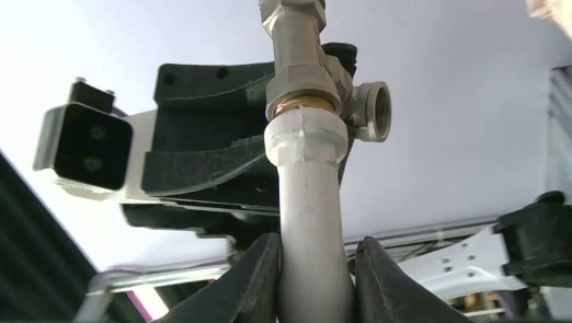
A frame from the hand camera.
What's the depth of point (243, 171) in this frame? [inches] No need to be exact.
9 inches

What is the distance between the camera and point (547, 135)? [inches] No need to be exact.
30 inches

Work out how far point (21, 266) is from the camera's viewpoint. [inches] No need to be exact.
95 inches

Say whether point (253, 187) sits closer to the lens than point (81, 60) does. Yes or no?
yes

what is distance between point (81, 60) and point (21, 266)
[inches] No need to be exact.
80 inches

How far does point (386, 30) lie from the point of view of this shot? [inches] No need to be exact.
27 inches

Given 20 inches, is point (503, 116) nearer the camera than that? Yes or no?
no

